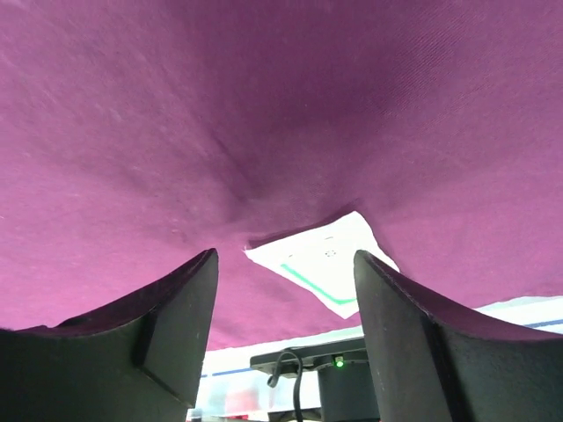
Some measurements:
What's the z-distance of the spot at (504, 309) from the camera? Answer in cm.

29.4 centimeters

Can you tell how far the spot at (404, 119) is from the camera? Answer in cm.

11.1 centimeters

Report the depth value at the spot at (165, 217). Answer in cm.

14.8 centimeters

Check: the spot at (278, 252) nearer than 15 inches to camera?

yes

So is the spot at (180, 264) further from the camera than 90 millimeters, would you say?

yes

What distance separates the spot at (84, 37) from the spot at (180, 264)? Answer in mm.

121 millimeters

